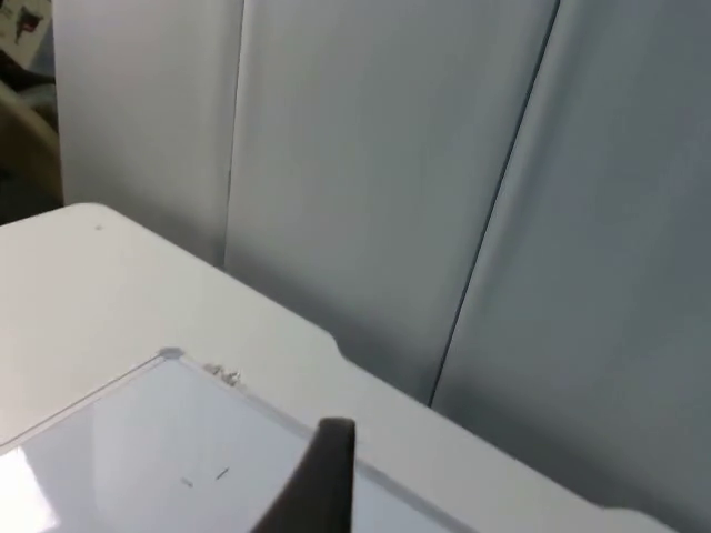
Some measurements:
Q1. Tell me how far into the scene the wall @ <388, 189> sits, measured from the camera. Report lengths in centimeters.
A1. About 80.2 cm.

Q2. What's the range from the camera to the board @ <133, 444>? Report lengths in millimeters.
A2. I'd estimate 675 mm.

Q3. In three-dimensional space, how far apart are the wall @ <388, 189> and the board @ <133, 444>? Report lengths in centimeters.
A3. About 39.6 cm.

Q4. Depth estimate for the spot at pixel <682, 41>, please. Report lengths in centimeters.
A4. 56.3 cm.

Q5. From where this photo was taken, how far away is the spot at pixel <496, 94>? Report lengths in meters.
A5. Estimated at 0.675 m.

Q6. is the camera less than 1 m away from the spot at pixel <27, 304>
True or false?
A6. true

